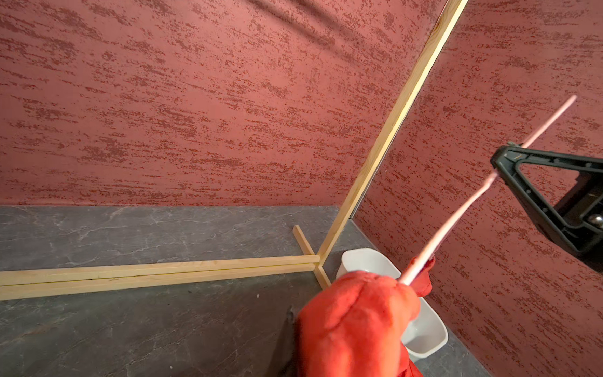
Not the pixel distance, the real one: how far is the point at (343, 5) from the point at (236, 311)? 64.4 centimeters.
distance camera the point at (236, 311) 41.3 centimeters.
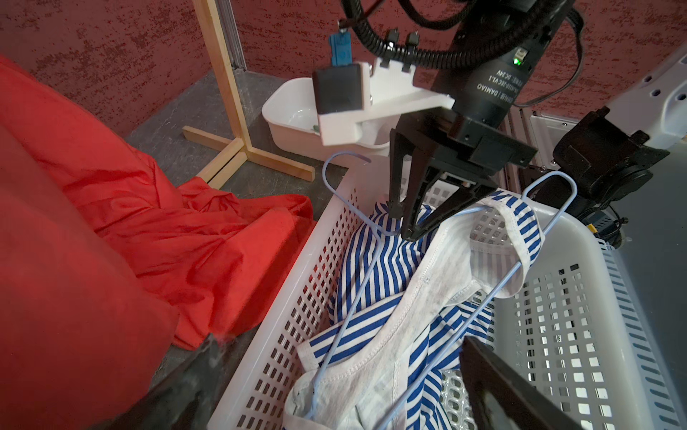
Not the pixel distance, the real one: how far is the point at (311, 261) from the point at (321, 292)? 4.6 centimeters.
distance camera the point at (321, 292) 24.8 centimeters.
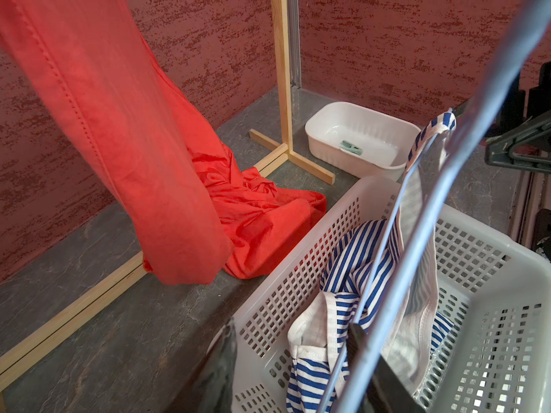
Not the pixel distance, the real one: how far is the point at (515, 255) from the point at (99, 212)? 75.7 centimeters.
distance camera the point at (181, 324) 37.4 centimeters.
